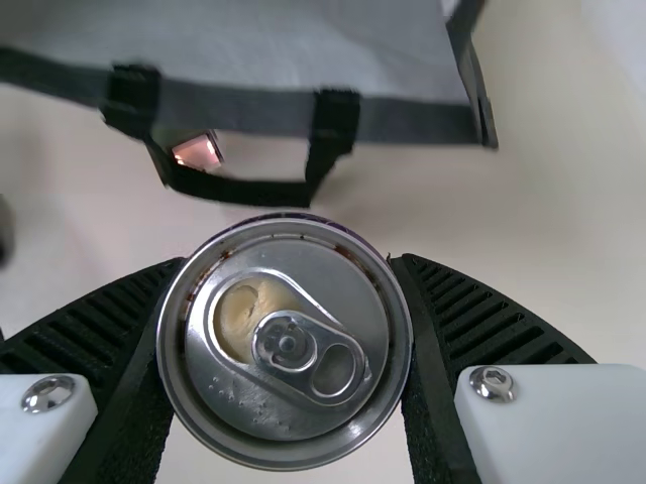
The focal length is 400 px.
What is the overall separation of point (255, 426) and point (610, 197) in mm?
397

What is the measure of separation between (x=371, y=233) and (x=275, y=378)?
0.27 m

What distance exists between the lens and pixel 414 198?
1.151ft

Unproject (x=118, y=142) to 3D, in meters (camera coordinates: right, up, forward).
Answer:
(-0.182, 0.088, 0.350)

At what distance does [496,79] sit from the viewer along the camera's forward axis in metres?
0.38

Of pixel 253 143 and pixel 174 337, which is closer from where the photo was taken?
pixel 174 337

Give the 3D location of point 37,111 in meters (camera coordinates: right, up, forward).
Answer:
(-0.257, 0.117, 0.352)

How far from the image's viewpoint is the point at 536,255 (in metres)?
0.34

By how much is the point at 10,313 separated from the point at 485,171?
1.375 feet

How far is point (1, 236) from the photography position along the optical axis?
1.078ft

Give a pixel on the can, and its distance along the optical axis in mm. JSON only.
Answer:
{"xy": [288, 343], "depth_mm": 85}

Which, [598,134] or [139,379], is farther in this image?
[598,134]

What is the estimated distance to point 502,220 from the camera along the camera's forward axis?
35.0 cm

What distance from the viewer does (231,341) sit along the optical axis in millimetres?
87

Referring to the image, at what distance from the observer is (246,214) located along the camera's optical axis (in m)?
0.34

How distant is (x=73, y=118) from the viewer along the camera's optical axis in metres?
0.35

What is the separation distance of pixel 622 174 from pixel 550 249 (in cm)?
10.5
